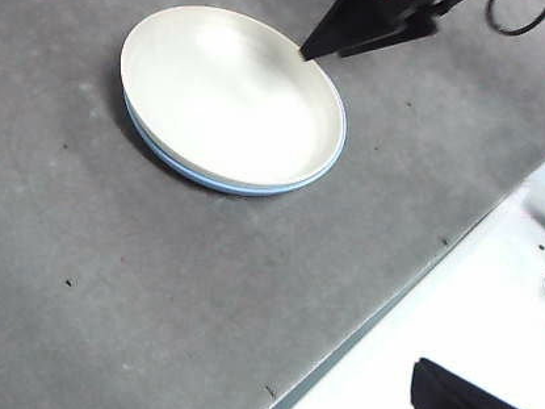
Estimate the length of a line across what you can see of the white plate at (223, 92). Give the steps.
Physical size ≈ 20.4 cm
Opposite edges: (127, 37), (334, 162)
Size in the image = sqrt((334 - 127)^2 + (162 - 37)^2) = 242 px
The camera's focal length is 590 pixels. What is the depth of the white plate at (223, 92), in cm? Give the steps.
Depth = focal length * physical size / size in the image = 590 * 20.4 / 242 = 49.7 cm
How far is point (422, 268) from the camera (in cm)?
49.6
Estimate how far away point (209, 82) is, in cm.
54.0
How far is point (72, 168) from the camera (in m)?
0.469
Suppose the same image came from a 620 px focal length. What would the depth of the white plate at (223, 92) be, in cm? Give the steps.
Depth = focal length * physical size / size in the image = 620 * 20.4 / 242 = 52.3 cm
